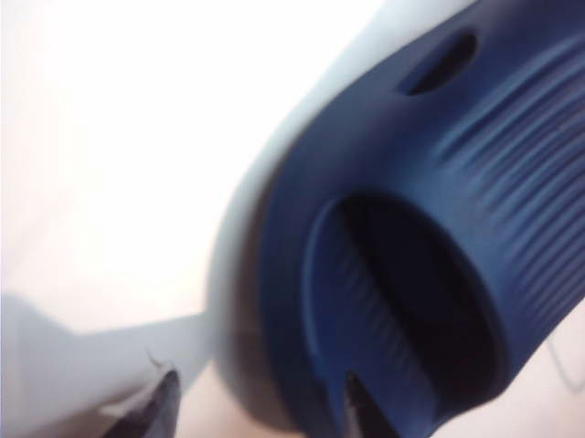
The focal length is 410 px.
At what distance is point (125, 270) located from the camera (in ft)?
0.37

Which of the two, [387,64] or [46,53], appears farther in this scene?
[387,64]

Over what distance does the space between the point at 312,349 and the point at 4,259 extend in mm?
77

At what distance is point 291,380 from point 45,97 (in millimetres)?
94

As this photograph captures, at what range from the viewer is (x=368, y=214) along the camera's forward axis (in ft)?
0.39

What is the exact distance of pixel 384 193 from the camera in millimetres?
106

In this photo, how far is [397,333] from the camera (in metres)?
0.13

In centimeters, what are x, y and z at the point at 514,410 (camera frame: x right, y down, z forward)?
(13.6, 12.1, 26.4)

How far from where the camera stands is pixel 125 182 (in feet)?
0.36

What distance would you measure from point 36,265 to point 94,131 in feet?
0.12

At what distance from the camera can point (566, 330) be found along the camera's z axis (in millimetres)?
306

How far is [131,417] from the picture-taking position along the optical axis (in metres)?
0.08

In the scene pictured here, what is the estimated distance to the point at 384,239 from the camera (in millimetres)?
123

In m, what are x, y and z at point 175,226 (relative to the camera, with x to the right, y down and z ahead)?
(-0.035, 0.002, 0.118)

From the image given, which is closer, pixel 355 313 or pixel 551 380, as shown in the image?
pixel 355 313

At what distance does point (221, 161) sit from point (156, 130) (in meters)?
0.02

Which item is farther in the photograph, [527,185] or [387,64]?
[387,64]

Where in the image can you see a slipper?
(412,255)
